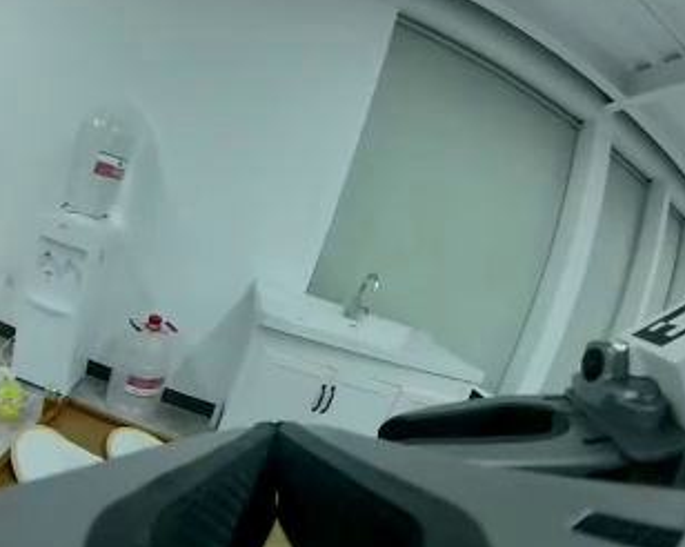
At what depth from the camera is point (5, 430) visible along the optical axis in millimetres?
824

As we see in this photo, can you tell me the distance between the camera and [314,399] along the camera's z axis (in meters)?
1.25

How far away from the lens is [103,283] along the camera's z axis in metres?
1.35

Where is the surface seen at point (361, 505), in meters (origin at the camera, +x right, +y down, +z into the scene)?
(0.006, 0.054, 0.071)

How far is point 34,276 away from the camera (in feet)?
3.53

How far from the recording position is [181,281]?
1.51m

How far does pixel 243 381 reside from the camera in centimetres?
116.9

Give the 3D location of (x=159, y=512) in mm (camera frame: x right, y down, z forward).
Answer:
(-34, 48, 52)

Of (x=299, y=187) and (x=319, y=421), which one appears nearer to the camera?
(x=319, y=421)

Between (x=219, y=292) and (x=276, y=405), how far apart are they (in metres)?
0.65

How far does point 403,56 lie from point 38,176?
2.12 metres

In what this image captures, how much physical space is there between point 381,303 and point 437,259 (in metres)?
0.41

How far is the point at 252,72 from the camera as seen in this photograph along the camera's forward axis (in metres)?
1.46

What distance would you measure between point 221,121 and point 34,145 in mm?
1030

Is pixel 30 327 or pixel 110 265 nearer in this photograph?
pixel 30 327

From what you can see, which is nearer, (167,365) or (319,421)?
(319,421)

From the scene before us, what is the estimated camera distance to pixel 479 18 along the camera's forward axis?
1.71 m

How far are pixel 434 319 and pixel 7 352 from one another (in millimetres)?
2405

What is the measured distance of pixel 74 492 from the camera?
0.05 metres

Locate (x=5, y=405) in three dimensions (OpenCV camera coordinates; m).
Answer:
(-1.281, 0.554, 0.855)

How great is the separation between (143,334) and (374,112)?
5.348 feet
